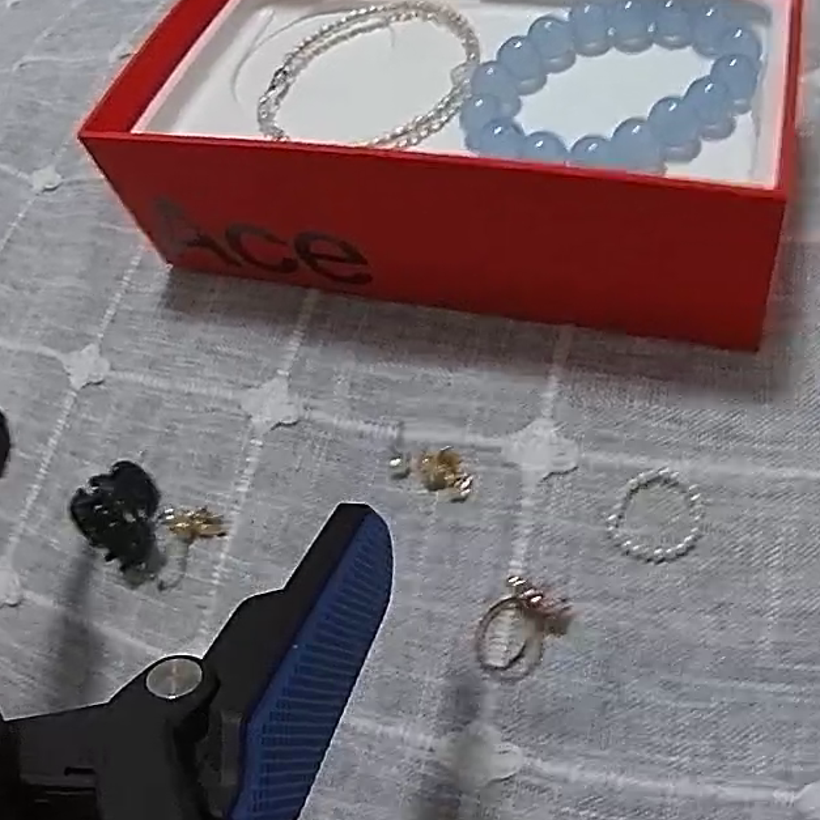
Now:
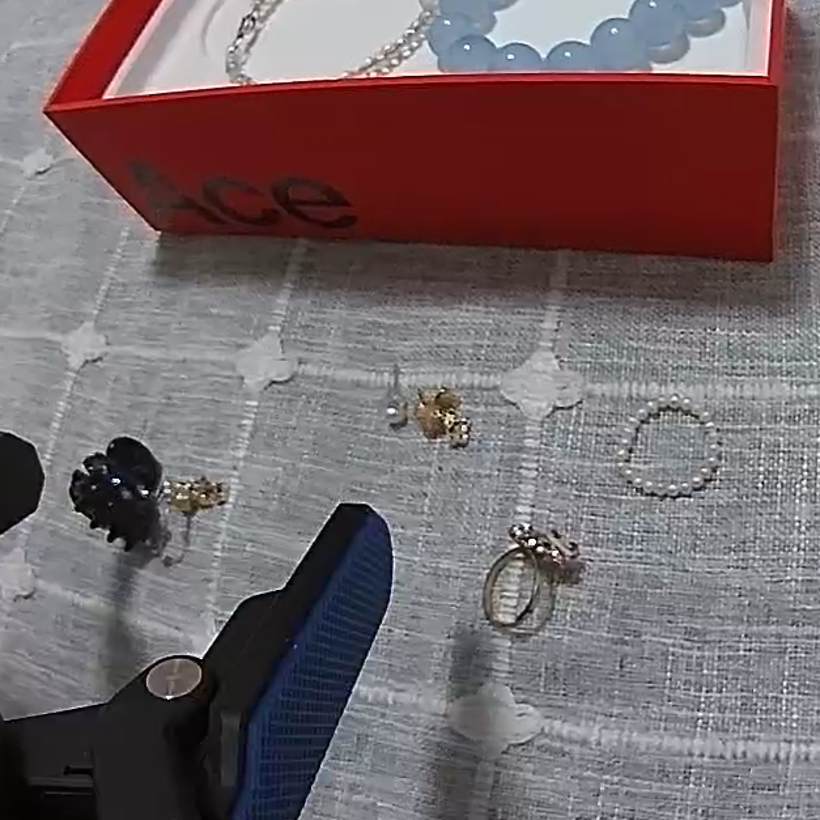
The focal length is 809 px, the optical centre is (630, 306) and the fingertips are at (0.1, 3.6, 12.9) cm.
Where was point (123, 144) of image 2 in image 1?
[149, 179]
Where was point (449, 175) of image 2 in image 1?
[468, 248]
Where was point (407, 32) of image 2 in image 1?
[437, 106]
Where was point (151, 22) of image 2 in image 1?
[183, 62]
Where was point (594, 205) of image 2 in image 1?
[601, 289]
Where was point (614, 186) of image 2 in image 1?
[622, 273]
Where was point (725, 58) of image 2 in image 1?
[733, 164]
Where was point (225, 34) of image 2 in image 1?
[257, 84]
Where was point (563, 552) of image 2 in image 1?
[553, 604]
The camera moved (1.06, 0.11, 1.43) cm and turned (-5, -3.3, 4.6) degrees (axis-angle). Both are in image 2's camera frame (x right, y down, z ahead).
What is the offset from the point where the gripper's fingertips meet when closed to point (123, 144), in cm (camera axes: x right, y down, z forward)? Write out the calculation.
In image 1: (149, 179)
Lens distortion: too large to triangulate
Estimated depth ≈ 16.9 cm
Right of the camera ≈ -12.6 cm
Down from the camera ≈ -4.0 cm
From the fingertips = (right, down, depth) - fingertips = (-12.6, -4.0, 16.9) - (0.1, 3.6, 12.9) = (-12.7, -7.6, 4.0) cm
Between the fingers? no
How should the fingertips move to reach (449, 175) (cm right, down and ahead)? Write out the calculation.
In image 1: (468, 248)
Lens distortion: small
With the camera's turn undone = (468, 248) rotated by (5, 3.3, -4.6) degrees = (508, 189)
Shift in x = 508 - 449 = 59 px
Pixels from centre = 508 - 630 = -122 px
Depth = (focal length * move right - pixels from centre * move ahead) / shift = (809 * 1.06 - (-122) * 1.43) / 59 = (857.54 - (-174.46)) / 59 = 1032 / 59 = 17.5 cm
Right of the camera = (x - centre x) * depth / focal length = (449 - 630) * 17.5 / 809 = -3.9 cm
Down from the camera = (y - centre y) * depth / focal length = (175 - 306) * 17.5 / 809 = -2.8 cm
From the fingertips = (right, down, depth) - fingertips = (-3.9, -2.8, 17.5) - (0.1, 3.6, 12.9) = (-4.0, -6.4, 4.6) cm
Between the fingers? no
